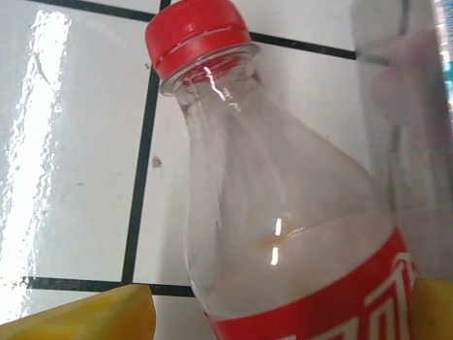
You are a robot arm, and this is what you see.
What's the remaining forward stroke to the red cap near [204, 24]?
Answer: Approximately 0.037 m
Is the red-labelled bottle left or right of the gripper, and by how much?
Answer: Right by 0.005 m
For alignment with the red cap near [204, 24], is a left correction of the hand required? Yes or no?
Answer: Yes
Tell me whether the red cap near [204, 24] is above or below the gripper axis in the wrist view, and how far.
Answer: Up by 0.059 m
